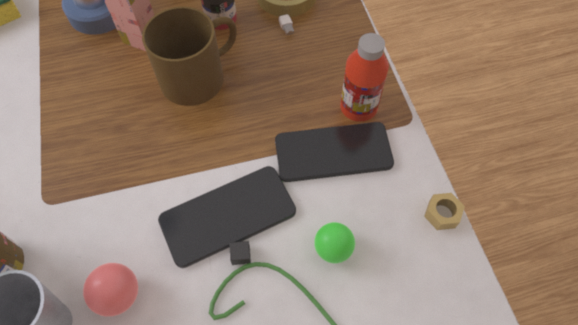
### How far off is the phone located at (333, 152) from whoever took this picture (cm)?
Approximately 63.6 cm.

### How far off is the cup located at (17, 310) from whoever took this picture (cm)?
Approximately 51.9 cm.

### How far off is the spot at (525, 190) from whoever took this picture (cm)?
Approximately 155.9 cm.

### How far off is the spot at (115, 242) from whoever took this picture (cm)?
Approximately 58.9 cm.

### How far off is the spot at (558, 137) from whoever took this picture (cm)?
Approximately 164.8 cm.

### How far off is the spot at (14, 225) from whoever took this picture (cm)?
Approximately 60.0 cm.

